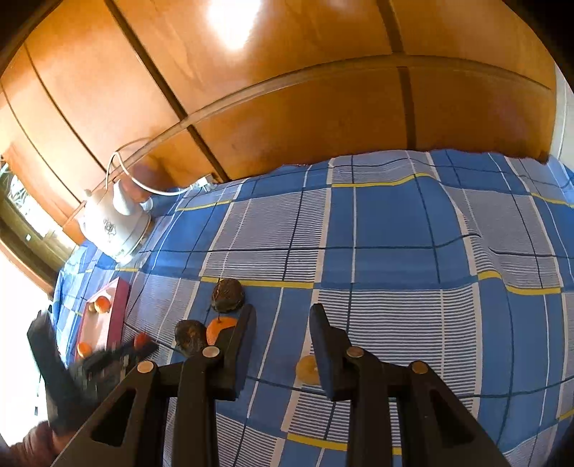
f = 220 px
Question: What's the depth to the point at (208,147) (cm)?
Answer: 40.1

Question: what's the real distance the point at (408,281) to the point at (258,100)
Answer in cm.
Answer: 34.1

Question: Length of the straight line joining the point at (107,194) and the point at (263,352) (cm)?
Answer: 46.8

